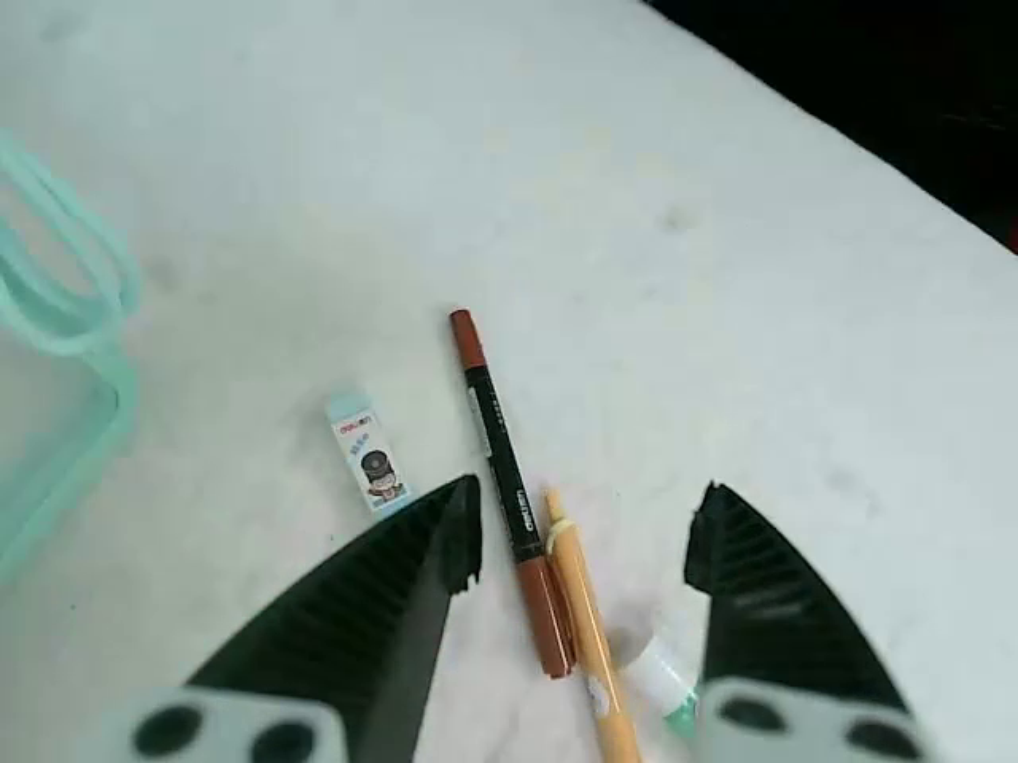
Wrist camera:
Question: Roughly where is the eraser relative to the camera, in m? Use x right, y down, z forward for the axes and give x, y, z.
Answer: -0.063, 0.019, 0.268

